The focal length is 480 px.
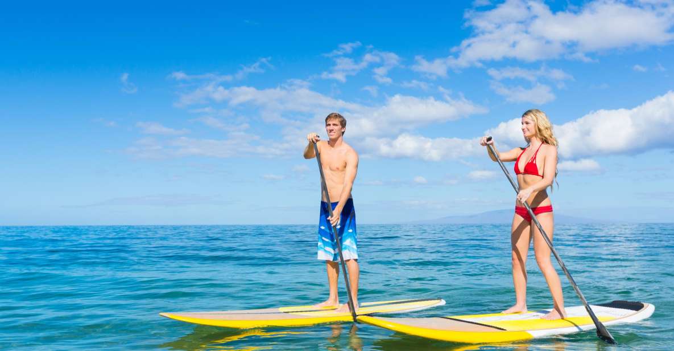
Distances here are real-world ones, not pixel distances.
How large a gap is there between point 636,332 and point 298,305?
465 cm

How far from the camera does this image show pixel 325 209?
6617mm

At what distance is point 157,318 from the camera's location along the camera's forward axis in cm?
698

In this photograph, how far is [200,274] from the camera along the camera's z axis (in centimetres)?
1232

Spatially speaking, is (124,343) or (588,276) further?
(588,276)

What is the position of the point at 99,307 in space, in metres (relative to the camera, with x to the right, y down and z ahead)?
(-3.90, 2.17, 7.97)

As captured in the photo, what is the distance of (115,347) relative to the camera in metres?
5.48

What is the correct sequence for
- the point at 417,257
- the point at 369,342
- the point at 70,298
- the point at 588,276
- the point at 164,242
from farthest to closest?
the point at 164,242, the point at 417,257, the point at 588,276, the point at 70,298, the point at 369,342

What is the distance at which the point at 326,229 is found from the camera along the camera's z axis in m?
6.64

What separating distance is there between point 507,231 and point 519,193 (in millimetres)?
36993

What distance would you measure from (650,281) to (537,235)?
6.74 m

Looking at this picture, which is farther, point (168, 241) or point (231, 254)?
point (168, 241)

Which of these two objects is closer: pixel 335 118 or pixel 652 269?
pixel 335 118

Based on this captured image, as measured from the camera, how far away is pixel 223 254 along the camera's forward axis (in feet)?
59.5

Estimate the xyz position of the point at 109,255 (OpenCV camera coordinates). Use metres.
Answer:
(-8.51, 2.99, 18.12)

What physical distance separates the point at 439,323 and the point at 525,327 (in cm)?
98

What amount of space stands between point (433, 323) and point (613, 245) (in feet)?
65.6

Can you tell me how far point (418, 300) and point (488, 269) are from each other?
593 cm

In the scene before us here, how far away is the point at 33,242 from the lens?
27109 millimetres

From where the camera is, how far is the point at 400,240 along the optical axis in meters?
27.0

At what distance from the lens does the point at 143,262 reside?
15.3m

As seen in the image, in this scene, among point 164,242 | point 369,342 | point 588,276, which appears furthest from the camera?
point 164,242

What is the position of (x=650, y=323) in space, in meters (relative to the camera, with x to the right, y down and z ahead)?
(4.17, 1.96, 6.43)
